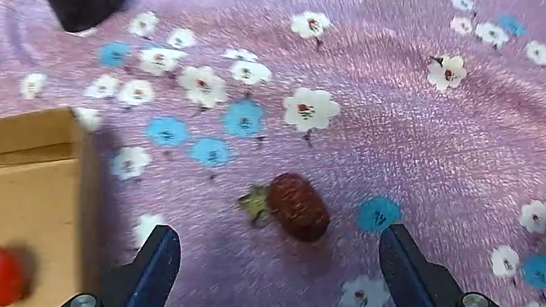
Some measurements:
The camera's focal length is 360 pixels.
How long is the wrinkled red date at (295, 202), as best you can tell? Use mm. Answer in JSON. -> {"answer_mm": 32}
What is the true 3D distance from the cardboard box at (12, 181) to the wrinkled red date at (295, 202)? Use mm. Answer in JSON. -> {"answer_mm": 157}
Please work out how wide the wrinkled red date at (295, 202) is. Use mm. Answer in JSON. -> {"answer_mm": 20}
